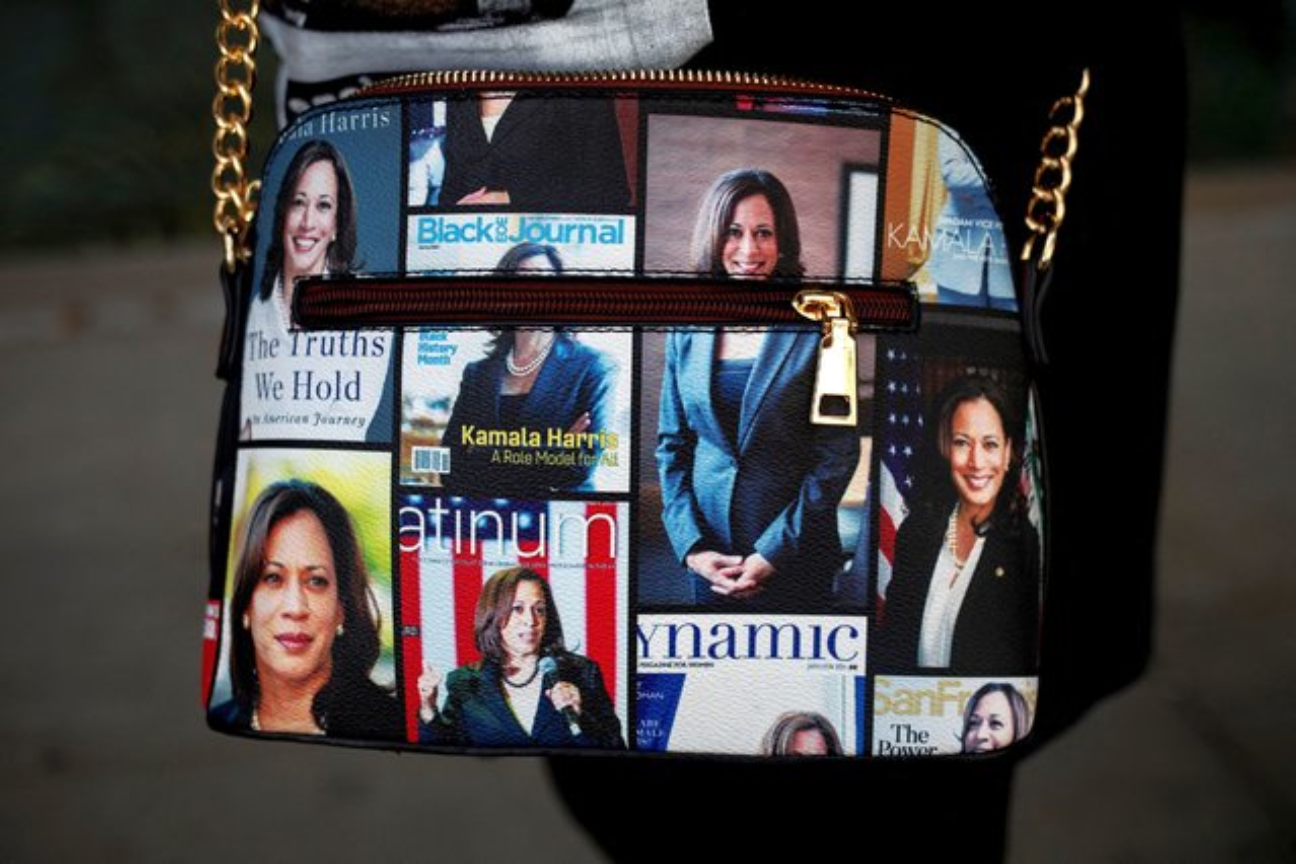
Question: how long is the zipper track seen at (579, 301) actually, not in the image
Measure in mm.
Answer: My estimate is 170 mm.

